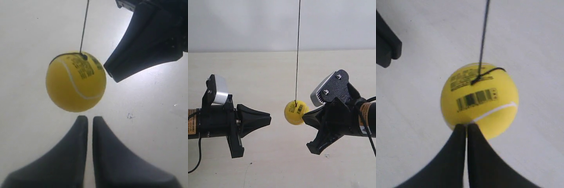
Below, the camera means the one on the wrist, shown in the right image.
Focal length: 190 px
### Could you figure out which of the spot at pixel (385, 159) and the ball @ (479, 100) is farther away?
The spot at pixel (385, 159).

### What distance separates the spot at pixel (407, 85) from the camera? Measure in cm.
25 cm.

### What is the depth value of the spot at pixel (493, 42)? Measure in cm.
30 cm.

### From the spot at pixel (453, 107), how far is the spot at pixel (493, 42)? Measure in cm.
20 cm.

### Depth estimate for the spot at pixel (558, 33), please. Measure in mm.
311 mm.

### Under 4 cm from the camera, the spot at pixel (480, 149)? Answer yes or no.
No.

